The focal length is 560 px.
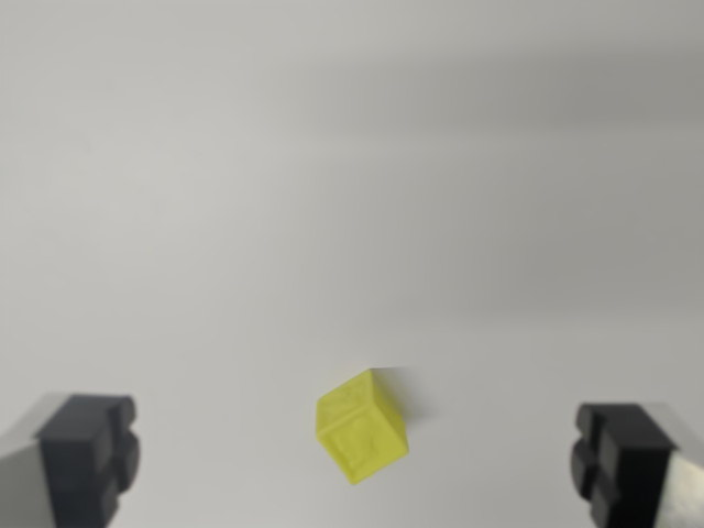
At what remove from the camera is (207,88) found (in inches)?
16.07

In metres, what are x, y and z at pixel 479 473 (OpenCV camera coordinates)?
(0.106, 0.186, 0.501)

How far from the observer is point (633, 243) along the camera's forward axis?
0.45 meters

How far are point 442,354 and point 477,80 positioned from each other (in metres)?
0.22

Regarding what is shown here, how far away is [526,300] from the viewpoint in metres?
0.46

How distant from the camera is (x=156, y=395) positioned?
47.2 cm

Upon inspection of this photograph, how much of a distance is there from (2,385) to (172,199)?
0.712 ft

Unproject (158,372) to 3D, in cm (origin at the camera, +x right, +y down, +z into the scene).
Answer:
(-16.8, 8.9, 46.6)

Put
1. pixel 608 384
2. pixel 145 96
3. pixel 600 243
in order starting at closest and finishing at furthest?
pixel 145 96
pixel 600 243
pixel 608 384

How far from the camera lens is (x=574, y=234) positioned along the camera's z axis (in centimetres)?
44.5

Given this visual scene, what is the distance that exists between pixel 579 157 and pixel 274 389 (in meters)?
0.31

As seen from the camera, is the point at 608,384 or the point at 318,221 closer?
the point at 318,221

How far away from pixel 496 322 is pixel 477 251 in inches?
2.53

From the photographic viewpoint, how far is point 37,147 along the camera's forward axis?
416 millimetres

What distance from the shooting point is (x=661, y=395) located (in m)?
0.49

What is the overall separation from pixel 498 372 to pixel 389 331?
10.1 cm

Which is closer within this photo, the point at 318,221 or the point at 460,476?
the point at 318,221

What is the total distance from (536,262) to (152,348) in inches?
12.64

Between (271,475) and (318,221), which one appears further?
(271,475)

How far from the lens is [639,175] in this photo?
1.426 feet

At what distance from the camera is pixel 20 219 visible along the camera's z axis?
0.43 metres

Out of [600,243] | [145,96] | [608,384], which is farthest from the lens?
[608,384]

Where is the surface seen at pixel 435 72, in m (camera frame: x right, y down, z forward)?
(0.054, -0.142, 0.410)
